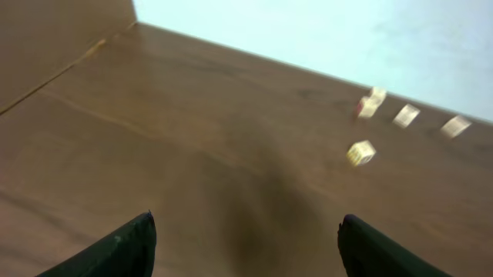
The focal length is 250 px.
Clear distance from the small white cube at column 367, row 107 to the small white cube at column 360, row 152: 10 cm
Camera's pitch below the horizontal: 51°
